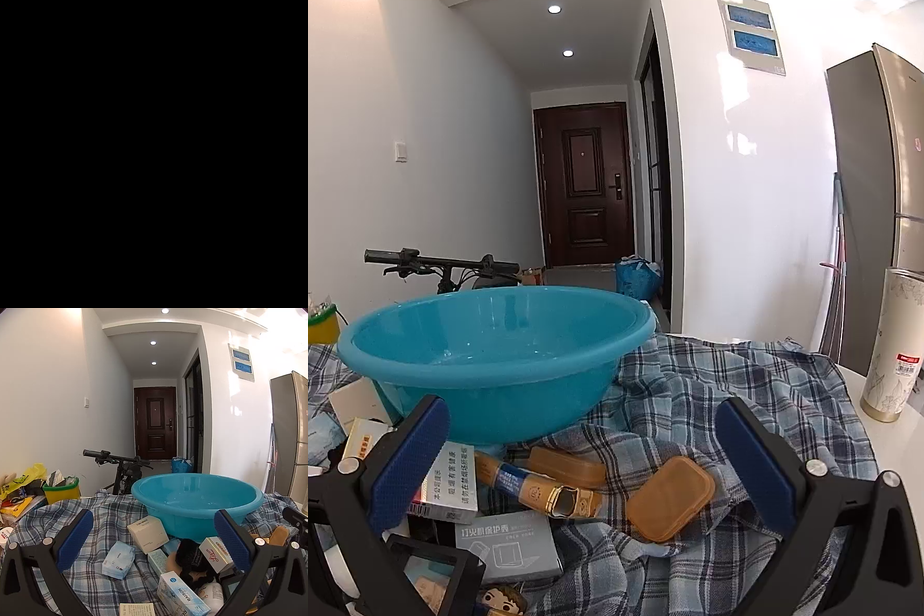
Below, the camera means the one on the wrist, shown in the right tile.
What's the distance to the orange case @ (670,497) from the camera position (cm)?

18.5

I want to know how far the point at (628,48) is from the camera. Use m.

2.299

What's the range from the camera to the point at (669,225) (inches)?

97.8

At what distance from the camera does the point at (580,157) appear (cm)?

378.3

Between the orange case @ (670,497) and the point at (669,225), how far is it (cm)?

246.1

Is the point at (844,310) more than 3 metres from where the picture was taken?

No

